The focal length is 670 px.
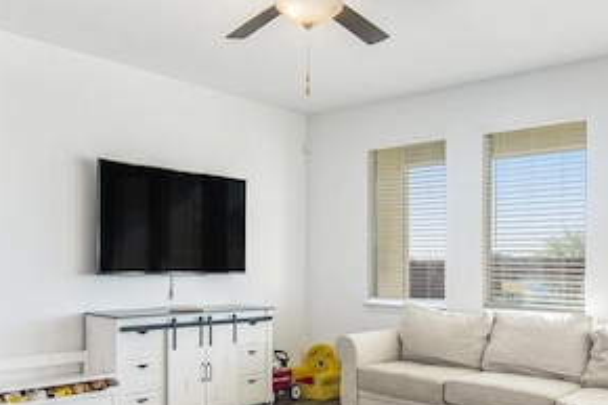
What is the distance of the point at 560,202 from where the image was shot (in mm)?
5098

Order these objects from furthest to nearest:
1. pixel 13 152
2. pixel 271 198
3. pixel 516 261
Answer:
pixel 271 198 → pixel 516 261 → pixel 13 152

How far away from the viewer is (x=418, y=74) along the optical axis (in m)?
5.31

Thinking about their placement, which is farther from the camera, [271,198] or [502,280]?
[271,198]

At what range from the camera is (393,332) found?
5.20 metres

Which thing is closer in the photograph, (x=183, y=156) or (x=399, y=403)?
(x=399, y=403)

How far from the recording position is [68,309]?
15.3 ft

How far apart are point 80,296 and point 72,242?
40 cm

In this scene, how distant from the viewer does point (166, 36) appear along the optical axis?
14.6ft

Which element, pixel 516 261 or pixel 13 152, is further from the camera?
pixel 516 261

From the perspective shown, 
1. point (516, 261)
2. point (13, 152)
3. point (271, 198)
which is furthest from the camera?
point (271, 198)

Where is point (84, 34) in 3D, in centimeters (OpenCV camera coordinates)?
(-144, -109, 443)

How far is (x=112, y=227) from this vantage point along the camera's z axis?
4.80 meters

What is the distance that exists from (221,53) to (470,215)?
7.73 feet

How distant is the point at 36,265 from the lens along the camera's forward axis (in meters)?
4.49

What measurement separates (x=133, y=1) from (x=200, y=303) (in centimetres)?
264

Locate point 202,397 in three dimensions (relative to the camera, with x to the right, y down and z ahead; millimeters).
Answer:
(-763, 1462, 4904)

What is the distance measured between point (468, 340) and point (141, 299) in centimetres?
249

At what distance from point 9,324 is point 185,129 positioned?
6.95 feet

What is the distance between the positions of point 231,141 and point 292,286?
5.04ft

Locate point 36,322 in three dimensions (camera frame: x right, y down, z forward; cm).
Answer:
(-183, 82, 446)

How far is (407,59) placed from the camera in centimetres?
493

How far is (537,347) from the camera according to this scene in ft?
14.6
